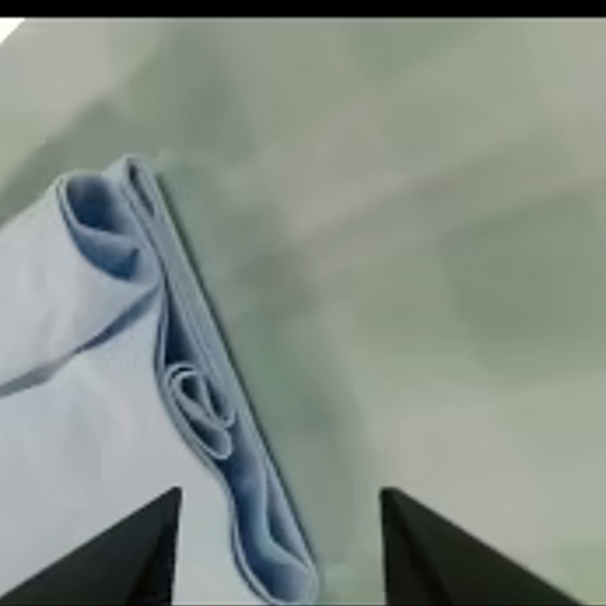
* **point (548, 194) camera distance:** 0.194m
* **point (225, 453) camera range:** 0.262m
* **point (537, 429) camera range:** 0.207m
* **point (71, 183) depth value:** 0.269m
